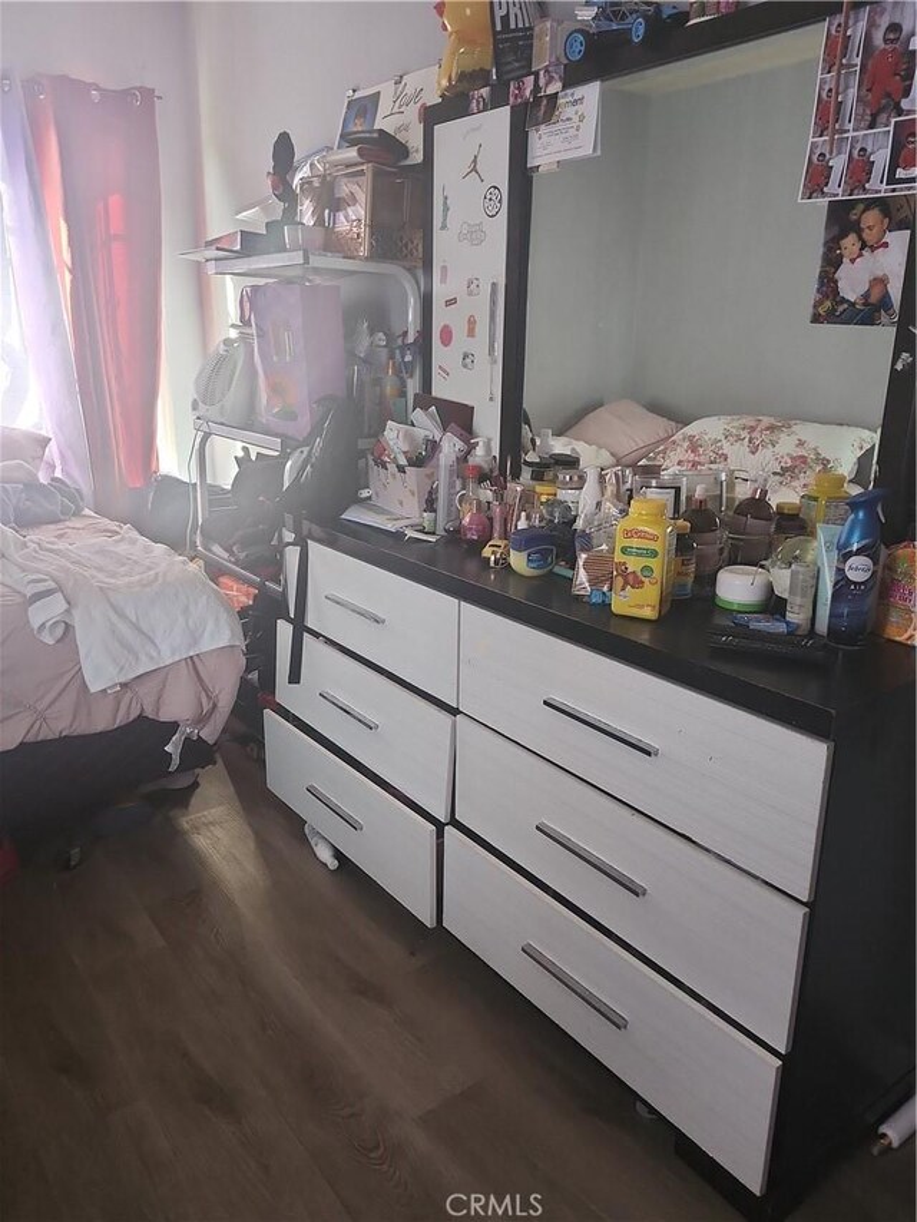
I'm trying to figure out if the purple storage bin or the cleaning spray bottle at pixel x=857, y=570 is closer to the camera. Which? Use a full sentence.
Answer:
Of the purple storage bin and the cleaning spray bottle at pixel x=857, y=570, nearest the camera position is the cleaning spray bottle.
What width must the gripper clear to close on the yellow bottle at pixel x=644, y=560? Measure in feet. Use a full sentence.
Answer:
For the yellow bottle at pixel x=644, y=560, the width is 0.3 feet.
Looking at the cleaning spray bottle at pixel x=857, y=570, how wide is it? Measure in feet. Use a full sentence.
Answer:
To fit around the cleaning spray bottle at pixel x=857, y=570, the fingers should spread 0.2 feet.
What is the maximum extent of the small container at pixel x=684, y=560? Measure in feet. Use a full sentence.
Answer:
In the real world, the longest dimension of the small container at pixel x=684, y=560 is about 0.4 feet.
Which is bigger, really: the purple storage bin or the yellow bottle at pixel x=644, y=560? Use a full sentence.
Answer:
Size-wise, of the purple storage bin and the yellow bottle at pixel x=644, y=560, the bigger one is the purple storage bin.
